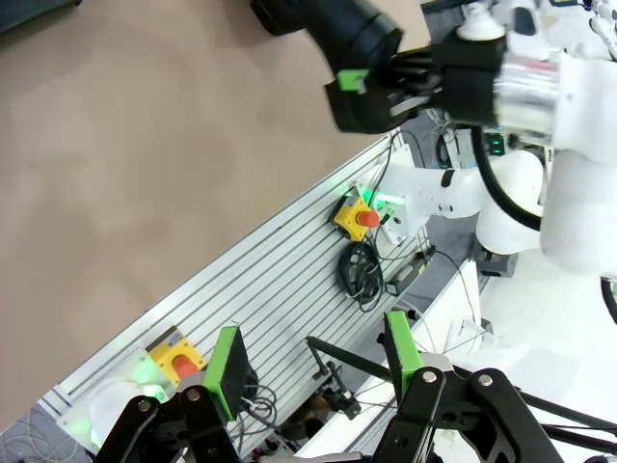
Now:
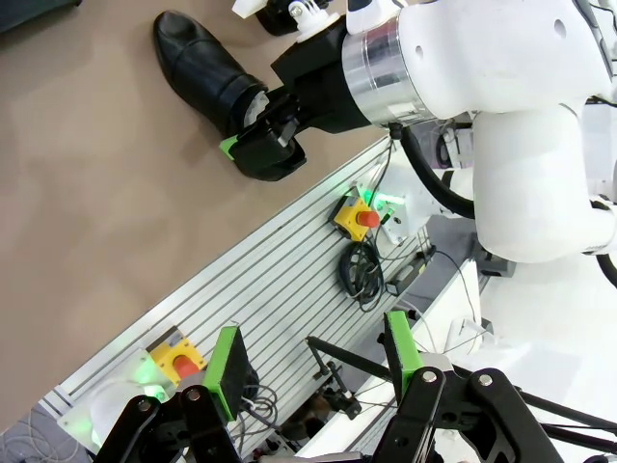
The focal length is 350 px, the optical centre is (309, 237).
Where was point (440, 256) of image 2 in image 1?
[439, 256]
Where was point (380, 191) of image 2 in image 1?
[379, 191]
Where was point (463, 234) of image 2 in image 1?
[462, 235]
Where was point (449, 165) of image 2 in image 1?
[449, 165]
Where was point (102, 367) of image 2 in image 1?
[102, 366]
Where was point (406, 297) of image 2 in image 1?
[405, 297]
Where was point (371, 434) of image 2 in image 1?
[371, 434]
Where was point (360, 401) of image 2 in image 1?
[359, 401]
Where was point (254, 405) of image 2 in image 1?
[253, 405]
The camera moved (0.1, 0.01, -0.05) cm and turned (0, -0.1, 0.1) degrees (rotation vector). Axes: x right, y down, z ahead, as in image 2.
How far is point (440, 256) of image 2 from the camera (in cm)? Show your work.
Match in image 1: (439, 256)
Lens distortion: too large to triangulate
Estimated depth ≈ 128.3 cm
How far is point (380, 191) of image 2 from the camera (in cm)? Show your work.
Match in image 1: (379, 191)
Lens distortion: small
Without the rotation = (379, 191) rotated by (0, 0.1, -0.1) degrees = (380, 191)
Disparity in x = 380 - 380 = 0 px, too small to triangulate
Estimated depth ≈ 86.4 cm
